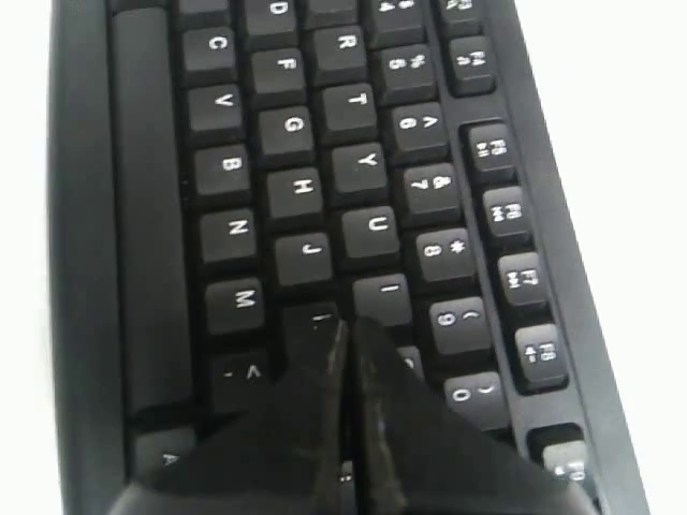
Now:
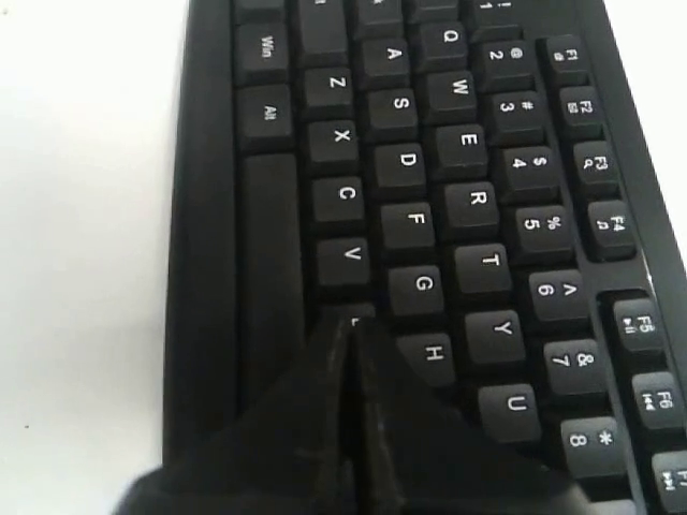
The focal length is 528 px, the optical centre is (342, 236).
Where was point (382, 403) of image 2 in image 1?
on the gripper
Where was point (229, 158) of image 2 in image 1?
[98, 19]
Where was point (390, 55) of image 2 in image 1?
out of view
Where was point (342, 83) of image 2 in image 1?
out of view
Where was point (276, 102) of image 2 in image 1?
out of view
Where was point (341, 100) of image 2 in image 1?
out of view
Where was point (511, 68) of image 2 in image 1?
out of view
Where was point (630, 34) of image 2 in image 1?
out of view
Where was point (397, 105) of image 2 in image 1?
out of view
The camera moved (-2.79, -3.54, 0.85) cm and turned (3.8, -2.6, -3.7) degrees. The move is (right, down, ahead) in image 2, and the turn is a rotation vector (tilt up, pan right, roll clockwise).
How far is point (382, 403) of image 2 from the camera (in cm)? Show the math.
Same point in image 1: it moves with the camera, so can't triangulate
Estimated depth ~ 7.9 cm
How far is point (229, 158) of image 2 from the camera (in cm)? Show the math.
Same point in image 1: (98, 19)
Lens distortion: small
With the camera's turn undone = (98, 19) rotated by (-3.8, 2.6, 3.7) degrees = (145, 49)
Shift in y = 49 - 158 = -109 px
Pixels from centre = 49 - 236 = -187 px
Depth = (focal length * move down - pixels from centre * move ahead) / shift = (528 * (-3.54) - (-187) * 0.85) / (-109) = (-1869.12 - (-158.95)) / (-109) = -1710.17 / (-109) = 15.7 cm
